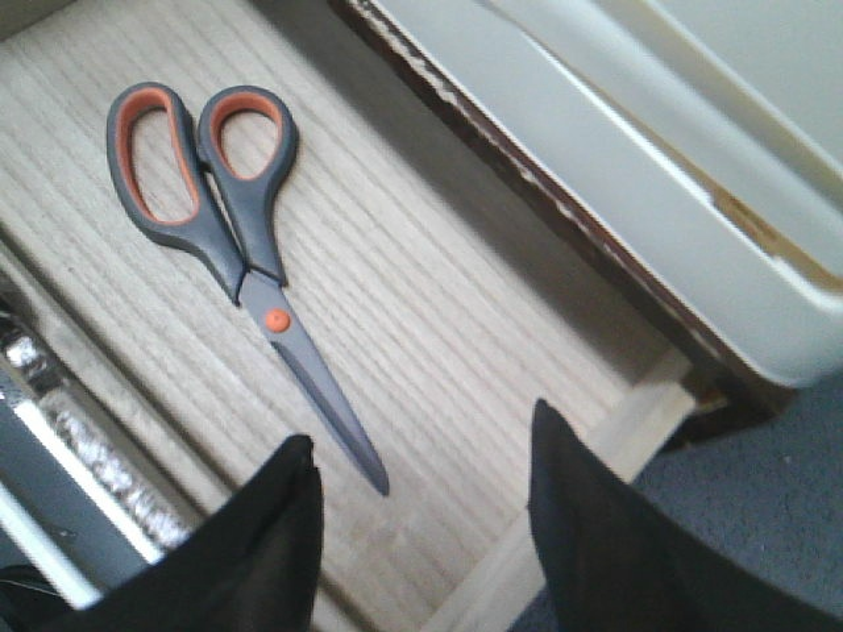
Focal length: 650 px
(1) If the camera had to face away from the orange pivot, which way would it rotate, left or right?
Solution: right
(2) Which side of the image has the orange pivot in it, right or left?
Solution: left
